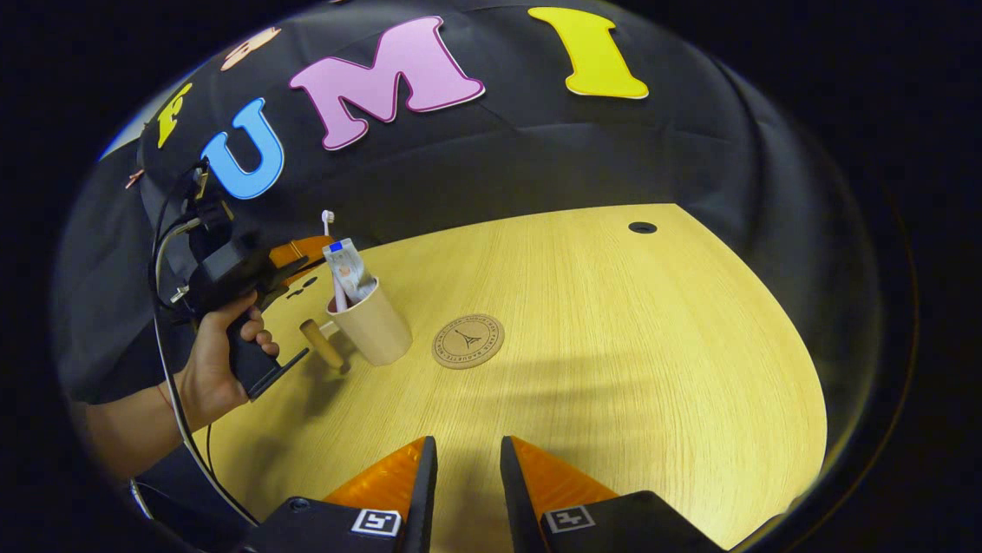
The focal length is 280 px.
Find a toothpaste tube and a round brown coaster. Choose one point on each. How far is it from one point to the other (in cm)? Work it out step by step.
Toothpaste tube: at (343, 262), depth ≈ 29.4 cm
Round brown coaster: at (468, 340), depth ≈ 32.7 cm
Offset across the image ≈ 17.8 cm
Depth offset = 32.7 - 29.4 = 3.3 cm
Total distance = √(offset across the image² + depth offset²) = √(17.8² + 3.3²) = 18.1 cm
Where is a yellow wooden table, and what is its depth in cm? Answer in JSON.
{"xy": [617, 346], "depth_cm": 24.4}
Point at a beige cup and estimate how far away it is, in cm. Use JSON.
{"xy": [376, 332], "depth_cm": 31.8}
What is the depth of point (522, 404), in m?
0.232
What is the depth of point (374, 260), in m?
0.683
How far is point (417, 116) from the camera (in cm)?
40.7
